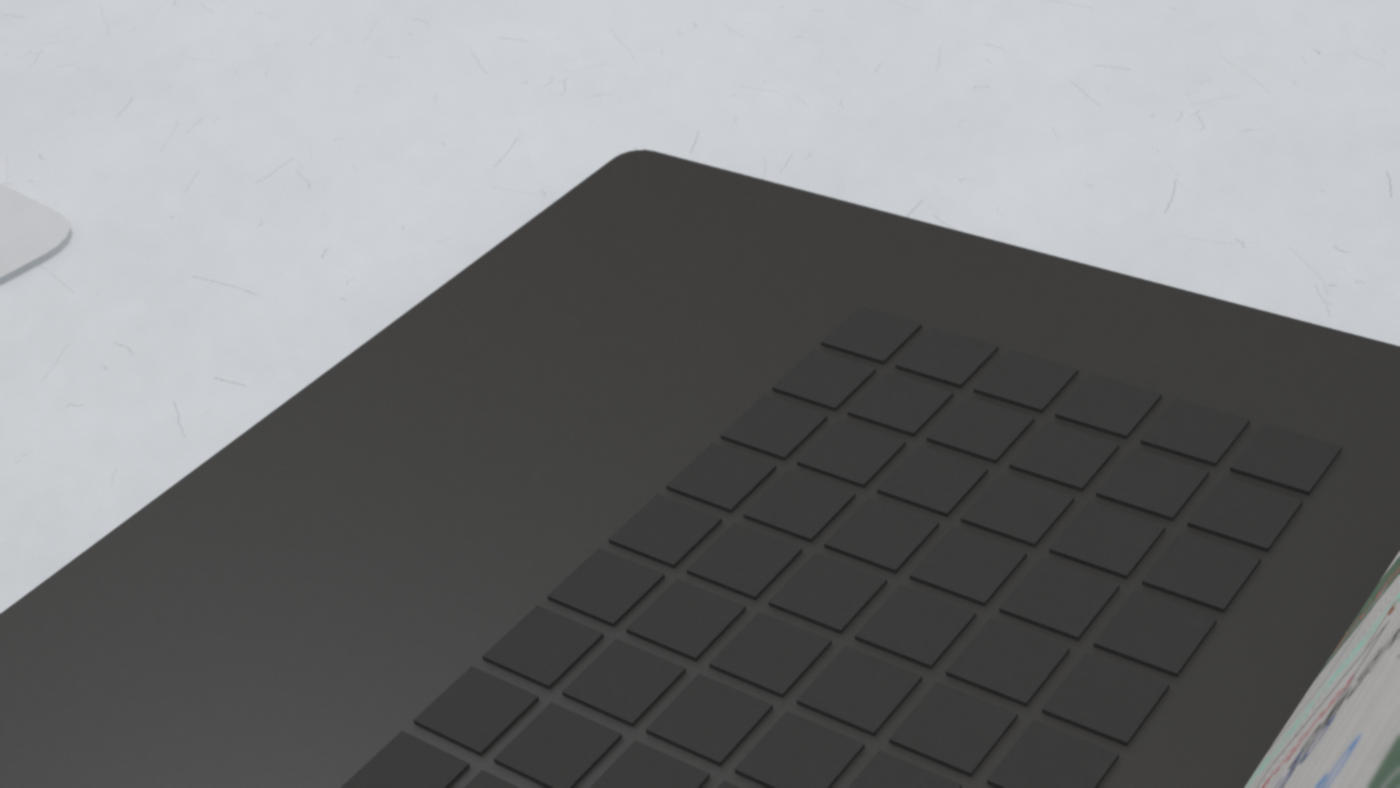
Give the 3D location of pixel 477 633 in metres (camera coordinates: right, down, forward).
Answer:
(-0.042, 0.045, 0.390)

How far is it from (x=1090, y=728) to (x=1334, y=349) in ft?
0.406

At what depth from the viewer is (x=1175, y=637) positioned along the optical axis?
367 mm

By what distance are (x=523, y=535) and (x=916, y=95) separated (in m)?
0.213

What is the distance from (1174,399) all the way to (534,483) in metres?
0.132

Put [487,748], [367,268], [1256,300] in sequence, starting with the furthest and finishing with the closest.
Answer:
[367,268] > [1256,300] > [487,748]

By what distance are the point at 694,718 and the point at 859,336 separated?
11.9cm

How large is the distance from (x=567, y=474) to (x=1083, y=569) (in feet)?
0.353

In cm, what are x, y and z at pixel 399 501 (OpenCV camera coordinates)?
(-6.1, 2.2, 42.5)

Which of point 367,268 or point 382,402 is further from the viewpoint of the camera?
point 367,268

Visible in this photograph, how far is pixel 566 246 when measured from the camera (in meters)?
0.500

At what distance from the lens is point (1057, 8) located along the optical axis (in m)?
0.602

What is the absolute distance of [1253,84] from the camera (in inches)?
21.77

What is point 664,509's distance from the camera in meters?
0.412

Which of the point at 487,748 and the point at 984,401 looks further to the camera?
the point at 984,401

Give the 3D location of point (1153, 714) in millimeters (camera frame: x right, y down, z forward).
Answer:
(77, 55, 354)

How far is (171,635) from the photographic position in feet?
1.309

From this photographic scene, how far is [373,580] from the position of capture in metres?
0.406

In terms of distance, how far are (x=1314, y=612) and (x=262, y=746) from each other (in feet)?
0.620

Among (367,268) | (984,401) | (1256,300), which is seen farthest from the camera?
(367,268)

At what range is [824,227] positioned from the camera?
0.494 m

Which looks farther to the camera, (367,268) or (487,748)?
(367,268)

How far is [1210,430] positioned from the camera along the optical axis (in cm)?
41.4
